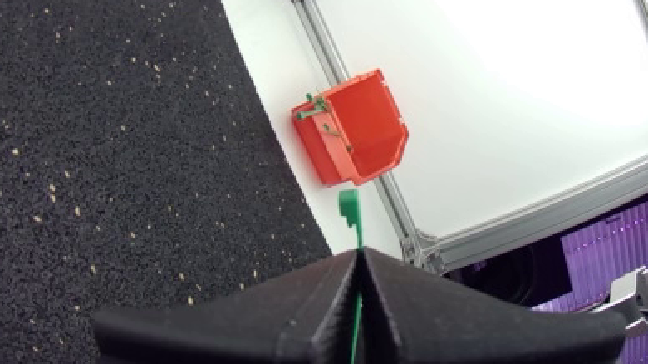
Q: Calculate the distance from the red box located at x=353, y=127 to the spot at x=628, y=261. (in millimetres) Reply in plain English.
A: Close to 2836 mm.
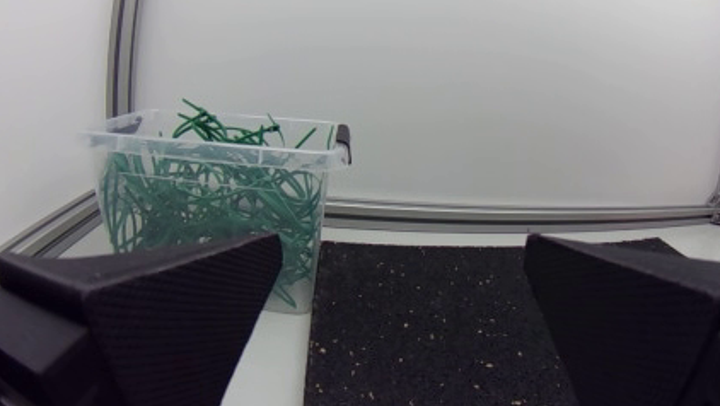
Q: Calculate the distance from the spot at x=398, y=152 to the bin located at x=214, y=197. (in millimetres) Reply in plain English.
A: Close to 360 mm.
